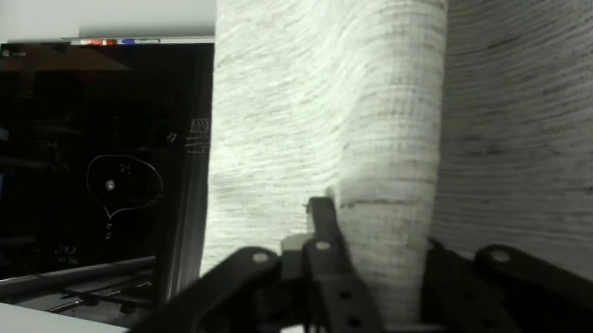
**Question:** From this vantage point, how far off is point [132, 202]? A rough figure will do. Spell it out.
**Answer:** one hundred thirty-three centimetres

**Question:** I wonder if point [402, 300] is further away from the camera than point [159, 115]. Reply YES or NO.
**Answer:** NO

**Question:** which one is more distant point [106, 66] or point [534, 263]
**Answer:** point [106, 66]

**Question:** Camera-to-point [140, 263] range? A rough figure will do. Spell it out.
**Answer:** one hundred thirty-one centimetres

